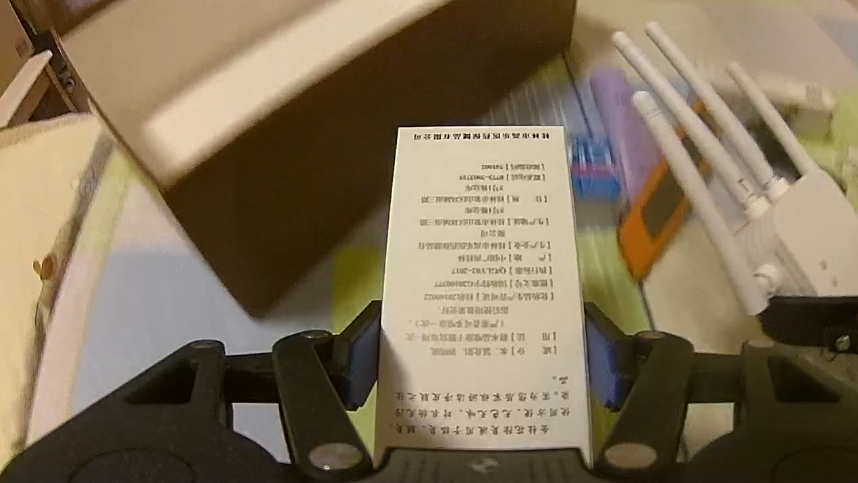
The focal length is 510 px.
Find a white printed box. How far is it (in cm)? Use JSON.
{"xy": [481, 274], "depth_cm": 14.2}
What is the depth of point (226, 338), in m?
0.248
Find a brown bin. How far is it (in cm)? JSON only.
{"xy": [336, 112], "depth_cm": 22.8}
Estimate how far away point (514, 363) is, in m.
0.127
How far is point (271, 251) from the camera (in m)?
0.239
